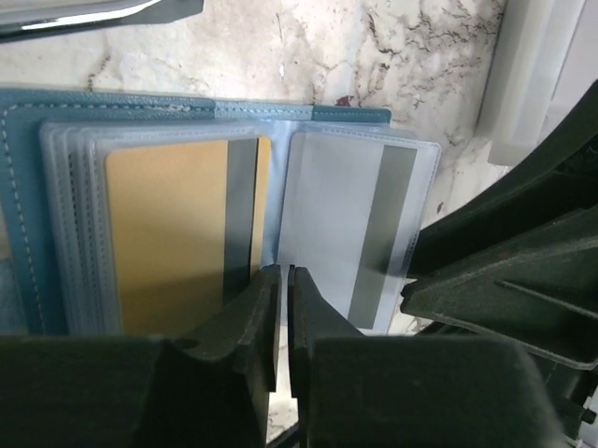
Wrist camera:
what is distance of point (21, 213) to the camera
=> approx. 9.0 centimeters
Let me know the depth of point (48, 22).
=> approx. 8.0 centimeters
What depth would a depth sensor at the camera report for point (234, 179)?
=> approx. 11.6 centimeters
